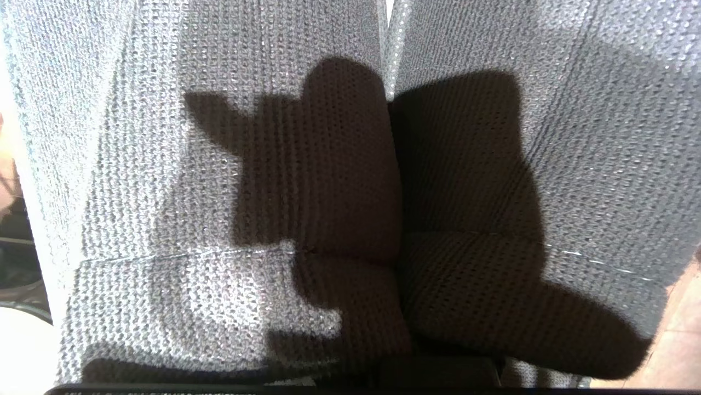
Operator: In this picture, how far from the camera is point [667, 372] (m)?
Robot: 0.539 metres.
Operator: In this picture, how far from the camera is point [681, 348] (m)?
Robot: 0.520 metres.
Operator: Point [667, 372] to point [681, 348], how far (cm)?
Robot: Around 5.0 centimetres.
